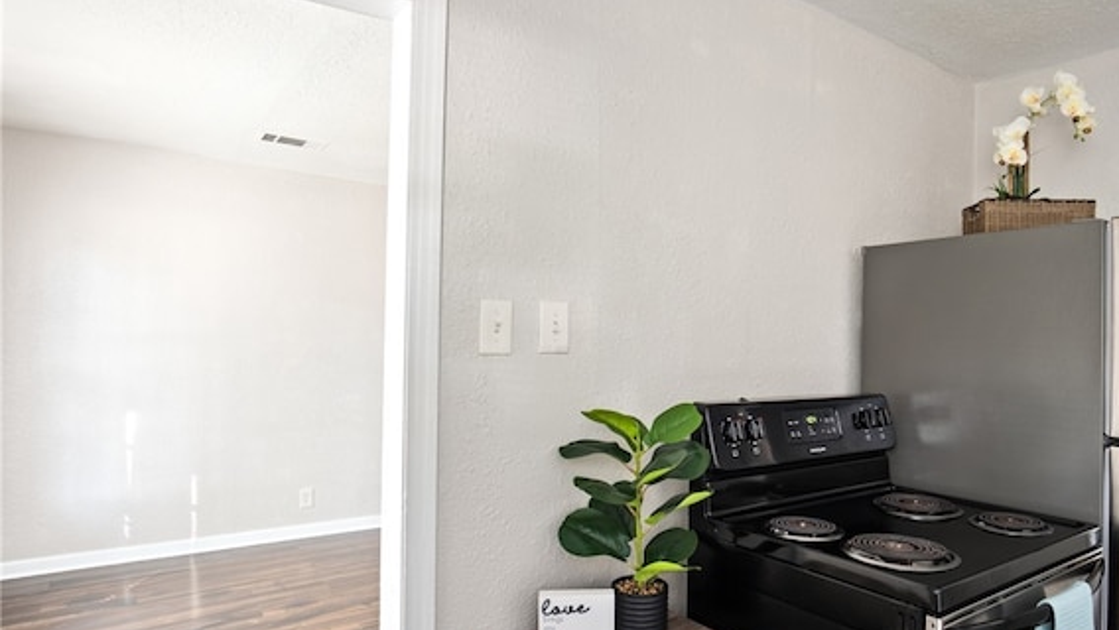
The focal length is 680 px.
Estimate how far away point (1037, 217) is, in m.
2.008
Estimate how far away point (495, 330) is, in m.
1.410
